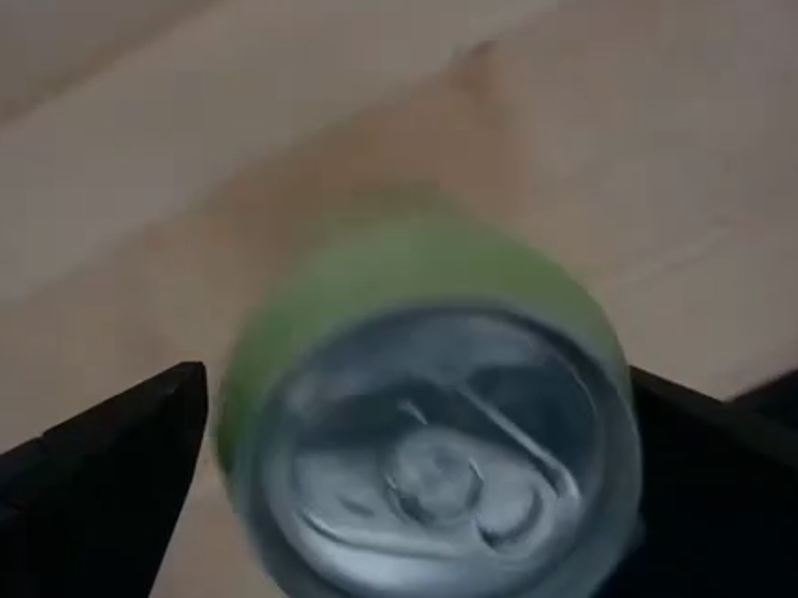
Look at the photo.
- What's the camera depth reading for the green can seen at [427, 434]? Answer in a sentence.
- Measured from the camera, the green can seen at [427, 434] is 8.8 cm away.
